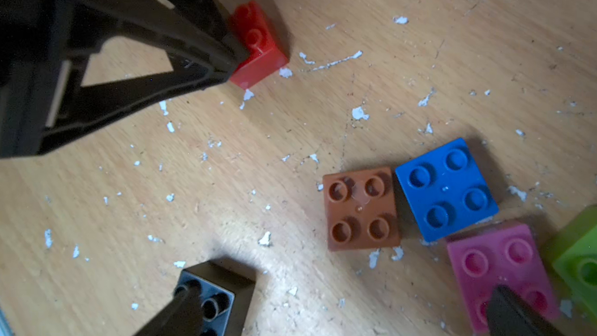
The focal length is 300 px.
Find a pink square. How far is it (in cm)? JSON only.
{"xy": [496, 257], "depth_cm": 11.6}
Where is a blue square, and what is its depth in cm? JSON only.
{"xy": [443, 183], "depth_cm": 12.5}
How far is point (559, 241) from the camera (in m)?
0.123
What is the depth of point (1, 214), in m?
0.206
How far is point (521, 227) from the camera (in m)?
0.116
